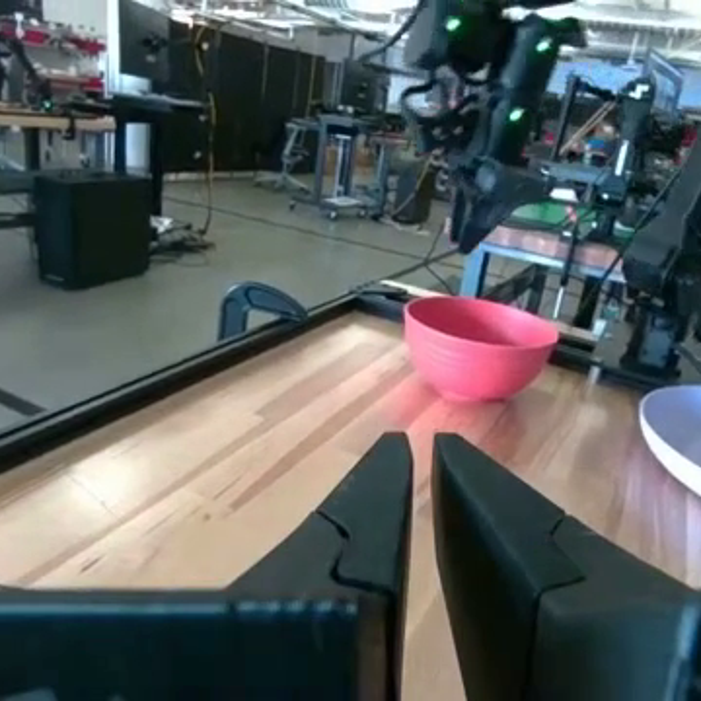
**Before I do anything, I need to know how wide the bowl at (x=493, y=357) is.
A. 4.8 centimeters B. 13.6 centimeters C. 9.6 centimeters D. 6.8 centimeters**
B

